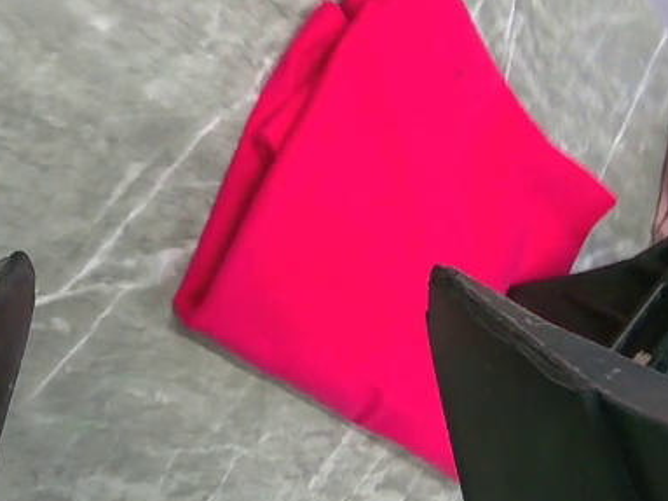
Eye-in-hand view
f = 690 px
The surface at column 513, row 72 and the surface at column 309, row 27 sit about 0.205 metres from each other.
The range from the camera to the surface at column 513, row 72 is 0.498 metres.
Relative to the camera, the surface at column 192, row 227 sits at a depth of 0.316 metres.
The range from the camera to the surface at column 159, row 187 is 0.303 metres.
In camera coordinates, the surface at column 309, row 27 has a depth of 0.349 metres.
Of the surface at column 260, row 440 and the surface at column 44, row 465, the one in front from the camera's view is the surface at column 44, row 465.
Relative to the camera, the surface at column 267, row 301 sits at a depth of 0.323 metres.
